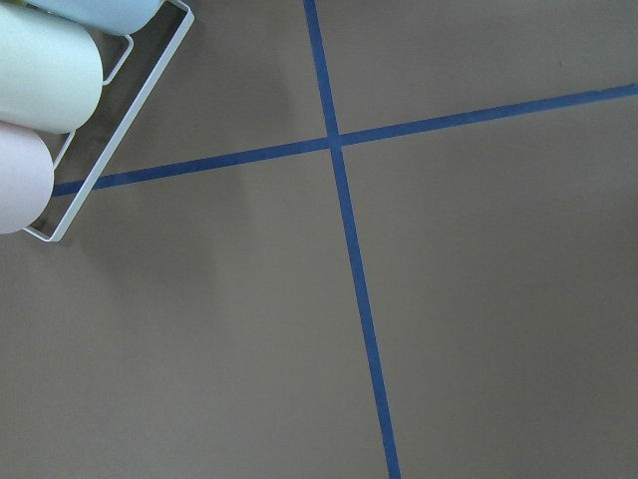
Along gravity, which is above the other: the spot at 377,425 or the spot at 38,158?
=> the spot at 38,158
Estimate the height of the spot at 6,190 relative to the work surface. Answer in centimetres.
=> 11.3 cm
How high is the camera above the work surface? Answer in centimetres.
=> 39.9 cm
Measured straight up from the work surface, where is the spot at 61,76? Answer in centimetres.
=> 11.0 cm
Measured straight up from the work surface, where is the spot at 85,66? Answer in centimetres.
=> 10.0 cm
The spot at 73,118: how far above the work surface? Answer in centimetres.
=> 9.1 cm
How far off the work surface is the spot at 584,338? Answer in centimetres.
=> 0.0 cm
